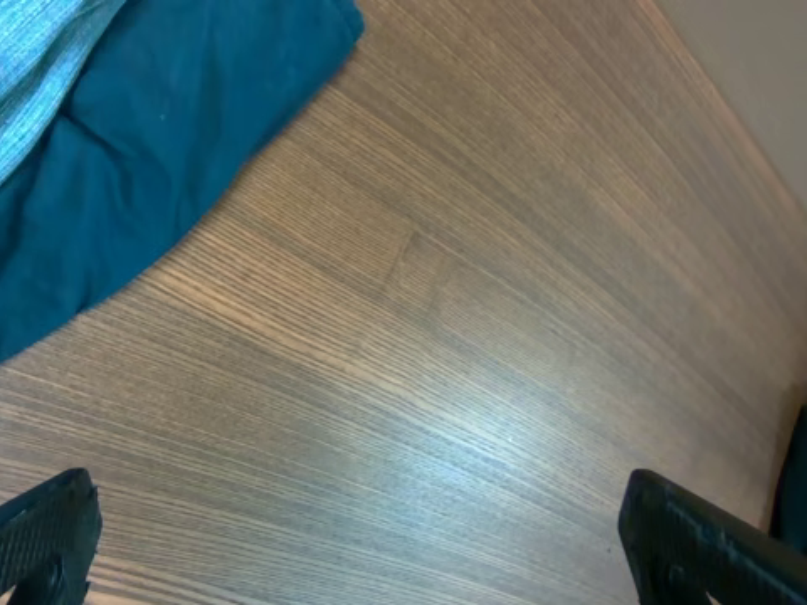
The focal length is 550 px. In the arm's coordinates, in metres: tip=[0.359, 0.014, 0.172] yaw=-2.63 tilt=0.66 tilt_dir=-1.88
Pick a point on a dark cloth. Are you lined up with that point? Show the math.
Dark cloth: at (204, 69)
Going straight down, the gripper lands at: (166, 364)
Error right in the image: about 0.011 m
Error up in the image: about 0.132 m
Image right, in the arm's axes = (cos(yaw), sin(yaw)) = (cos(-2.63), sin(-2.63)) = (-0.872, -0.490)
Image up, in the arm's axes = (-sin(yaw), cos(yaw)) = (0.490, -0.872)
Move = error right * image right + error up * image up = 0.011 * (-0.872, -0.490) + 0.132 * (0.490, -0.872) = (0.055, -0.120) m
Target = tip + move = (0.359, 0.014) + (0.055, -0.120) = (0.414, -0.106) m
Length of the move = sqrt(0.055^2 + (-0.120)^2) = 0.132 m
Lined up (within 0.02 m)? 0.132 >= 0.02, so no
